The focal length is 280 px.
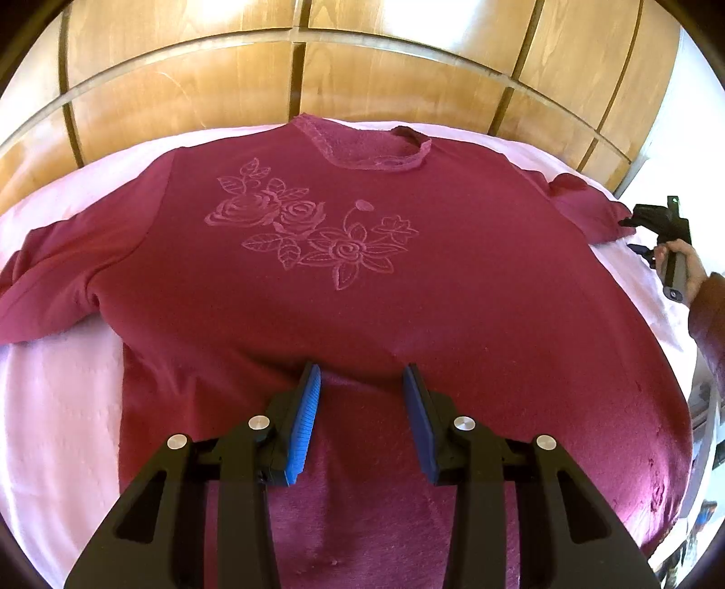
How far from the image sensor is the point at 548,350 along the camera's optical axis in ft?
0.465

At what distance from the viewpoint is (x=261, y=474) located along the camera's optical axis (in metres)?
0.061

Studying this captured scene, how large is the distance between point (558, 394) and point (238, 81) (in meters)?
0.487

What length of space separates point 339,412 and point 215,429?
5.3 centimetres

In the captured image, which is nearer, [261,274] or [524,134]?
[261,274]

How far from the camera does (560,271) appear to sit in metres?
0.181

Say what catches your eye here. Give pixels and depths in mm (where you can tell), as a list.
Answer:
- maroon sweater [362,272]: 144 mm
- pink-sheeted bed [59,407]

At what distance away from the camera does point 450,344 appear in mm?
134

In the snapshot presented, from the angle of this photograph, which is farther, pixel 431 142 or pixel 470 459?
pixel 431 142

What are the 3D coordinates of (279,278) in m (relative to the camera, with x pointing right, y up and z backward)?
(-0.040, 0.013, -0.132)

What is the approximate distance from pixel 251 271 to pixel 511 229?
0.612ft

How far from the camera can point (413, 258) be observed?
0.517 feet

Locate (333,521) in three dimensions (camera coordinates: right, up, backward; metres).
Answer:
(-0.012, -0.086, -0.087)

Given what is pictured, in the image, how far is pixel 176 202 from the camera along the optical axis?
0.471ft

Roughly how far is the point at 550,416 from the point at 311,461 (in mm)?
125

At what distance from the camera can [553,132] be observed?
1.497 ft

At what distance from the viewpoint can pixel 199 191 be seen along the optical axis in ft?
0.501

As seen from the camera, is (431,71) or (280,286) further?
(431,71)
